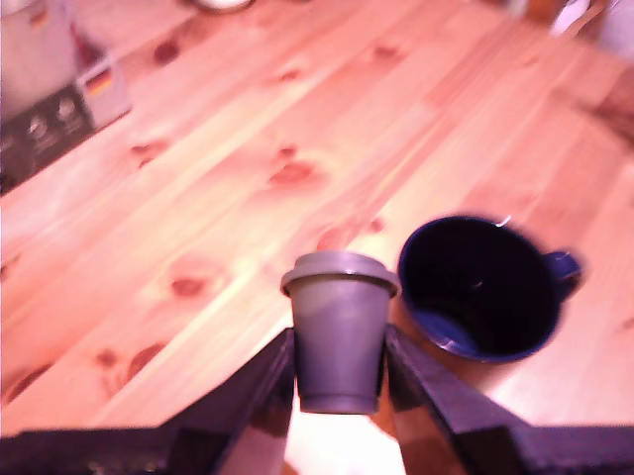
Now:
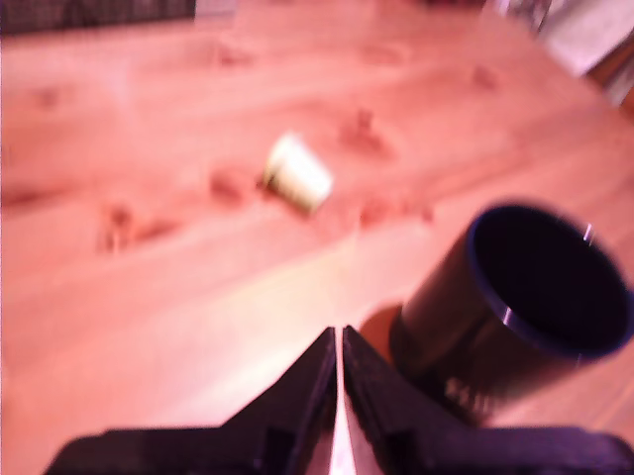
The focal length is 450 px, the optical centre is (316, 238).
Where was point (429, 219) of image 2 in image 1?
[380, 226]
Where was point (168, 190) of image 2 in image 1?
[139, 313]
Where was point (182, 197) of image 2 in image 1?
[153, 314]
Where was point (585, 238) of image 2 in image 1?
[502, 225]
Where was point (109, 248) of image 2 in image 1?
[110, 394]
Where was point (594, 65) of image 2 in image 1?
out of view
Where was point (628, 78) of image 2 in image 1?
out of view
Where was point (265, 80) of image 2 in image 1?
[185, 159]
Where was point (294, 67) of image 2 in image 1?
[206, 132]
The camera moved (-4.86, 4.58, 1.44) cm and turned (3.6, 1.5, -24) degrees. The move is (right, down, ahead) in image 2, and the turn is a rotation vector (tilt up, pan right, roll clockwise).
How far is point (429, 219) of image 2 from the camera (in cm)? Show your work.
In image 1: (380, 226)
Lens distortion: small
Without the rotation = (380, 226) rotated by (-3.6, -1.5, 24) degrees = (362, 278)
Shift in x = 362 - 429 = -67 px
Pixels from centre = 362 - 316 = 46 px
Depth = (focal length × move right - pixels from centre × move ahead) / shift = (450 × (-4.86) - 46 × 1.44) / (-67) = (-2187 - 66.24) / (-67) = -2253.24 / (-67) = 33.6 cm
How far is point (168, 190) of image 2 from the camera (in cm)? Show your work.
In image 1: (139, 313)
Lens distortion: small
Without the rotation = (139, 313) rotated by (-3.6, -1.5, 24) degrees = (103, 260)
Shift in y = 260 - 190 = 70 px
Pixels from centre = 260 - 238 = 22 px
Depth = (focal length × move down - pixels from centre × move ahead) / shift = (450 × 4.58 - 22 × 1.44) / 70 = (2061 - 31.68) / 70 = 2029.32 / 70 = 29.0 cm
